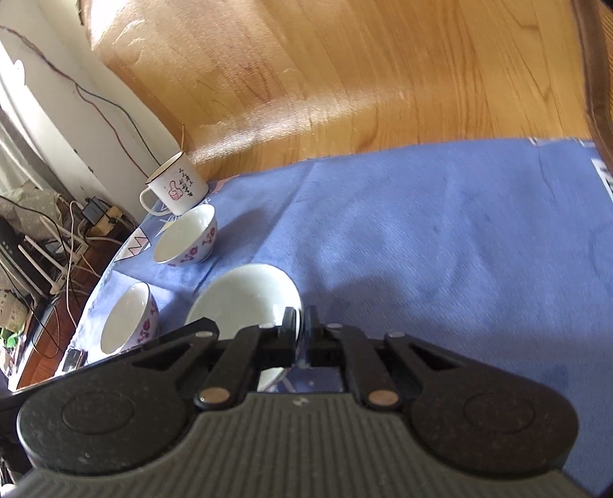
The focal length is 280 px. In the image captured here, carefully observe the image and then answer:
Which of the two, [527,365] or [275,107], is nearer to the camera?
[527,365]

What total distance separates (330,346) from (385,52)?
12.76 inches

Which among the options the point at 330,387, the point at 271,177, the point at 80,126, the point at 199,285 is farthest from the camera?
the point at 80,126

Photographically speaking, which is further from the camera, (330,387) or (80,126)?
(80,126)

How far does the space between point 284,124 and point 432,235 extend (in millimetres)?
308

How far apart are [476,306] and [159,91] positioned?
58.9 cm

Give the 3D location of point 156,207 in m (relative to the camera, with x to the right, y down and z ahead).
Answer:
(-0.257, -0.070, 0.473)

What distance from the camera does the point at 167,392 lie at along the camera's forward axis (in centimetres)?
5.4

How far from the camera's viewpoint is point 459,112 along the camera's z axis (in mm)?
260

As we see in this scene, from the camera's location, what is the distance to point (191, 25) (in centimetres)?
31.2

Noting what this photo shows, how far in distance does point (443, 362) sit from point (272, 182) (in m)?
0.335

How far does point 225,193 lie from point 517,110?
41.8cm

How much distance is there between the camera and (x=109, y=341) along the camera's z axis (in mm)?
251

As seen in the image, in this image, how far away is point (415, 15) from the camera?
8.34 inches

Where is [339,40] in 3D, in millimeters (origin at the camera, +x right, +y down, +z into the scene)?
(50, -247, 276)

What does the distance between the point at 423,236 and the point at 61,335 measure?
0.718 meters

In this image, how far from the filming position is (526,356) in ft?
0.338

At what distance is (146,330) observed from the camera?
238 millimetres

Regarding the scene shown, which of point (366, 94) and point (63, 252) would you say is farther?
point (63, 252)

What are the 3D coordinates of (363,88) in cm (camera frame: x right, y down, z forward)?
(8.3, -20.0, 31.7)

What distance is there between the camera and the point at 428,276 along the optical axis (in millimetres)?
169

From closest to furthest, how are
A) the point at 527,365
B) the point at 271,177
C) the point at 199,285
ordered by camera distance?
the point at 527,365
the point at 199,285
the point at 271,177

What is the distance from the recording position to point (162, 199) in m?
0.454
